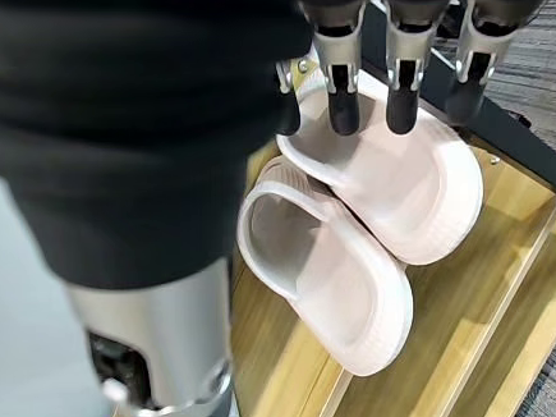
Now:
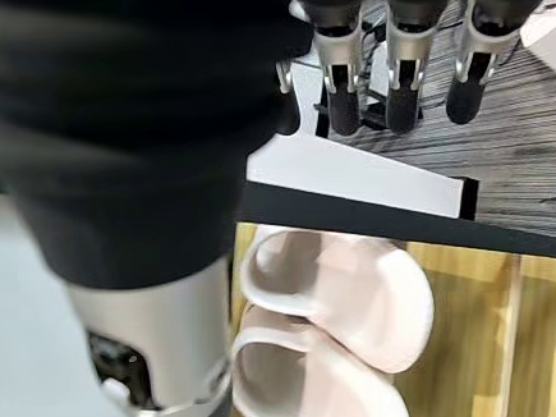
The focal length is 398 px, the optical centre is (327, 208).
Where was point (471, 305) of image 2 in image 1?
[490, 235]
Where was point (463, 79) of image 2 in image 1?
on the gripper
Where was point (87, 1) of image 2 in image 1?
on the gripper
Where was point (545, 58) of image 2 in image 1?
out of view
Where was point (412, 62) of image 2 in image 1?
on the gripper
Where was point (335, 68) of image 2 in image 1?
on the gripper
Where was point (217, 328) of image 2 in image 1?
on the gripper
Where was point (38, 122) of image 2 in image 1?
on the gripper
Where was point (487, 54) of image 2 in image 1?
on the gripper
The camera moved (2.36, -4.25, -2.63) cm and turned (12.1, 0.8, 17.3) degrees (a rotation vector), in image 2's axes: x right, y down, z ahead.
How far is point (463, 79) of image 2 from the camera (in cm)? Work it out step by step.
Match in image 1: it moves with the camera, so can't triangulate
Depth by eye ~ 15.5 cm
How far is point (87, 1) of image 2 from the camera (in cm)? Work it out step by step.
Match in image 1: it moves with the camera, so can't triangulate
Depth by eye ~ 3.8 cm
